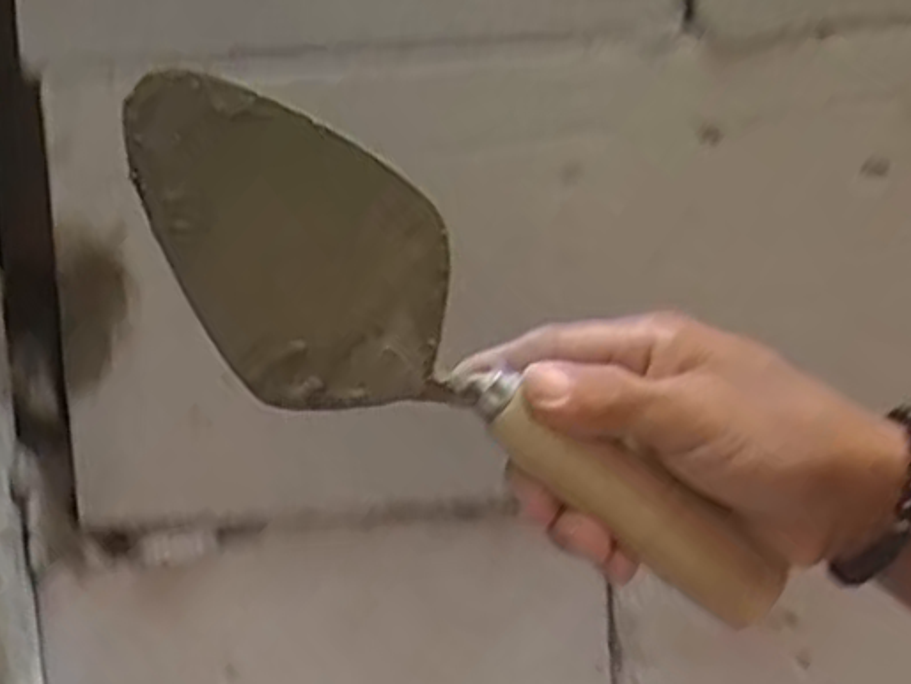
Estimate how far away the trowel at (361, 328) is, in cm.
36.1
